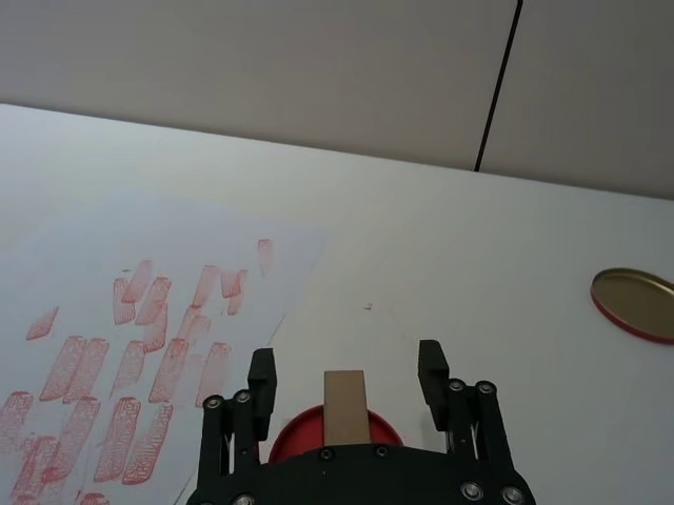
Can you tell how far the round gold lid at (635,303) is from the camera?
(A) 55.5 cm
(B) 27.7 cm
(B) 27.7 cm
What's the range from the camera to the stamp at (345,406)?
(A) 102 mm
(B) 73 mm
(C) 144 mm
(C) 144 mm
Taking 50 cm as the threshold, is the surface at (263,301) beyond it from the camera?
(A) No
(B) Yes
(A) No
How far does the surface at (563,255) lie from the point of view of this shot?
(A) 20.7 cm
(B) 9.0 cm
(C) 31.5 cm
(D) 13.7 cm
(C) 31.5 cm
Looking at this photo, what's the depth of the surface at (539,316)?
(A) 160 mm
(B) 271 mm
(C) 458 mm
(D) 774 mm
(B) 271 mm
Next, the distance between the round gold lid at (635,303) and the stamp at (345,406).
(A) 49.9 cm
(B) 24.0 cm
(B) 24.0 cm
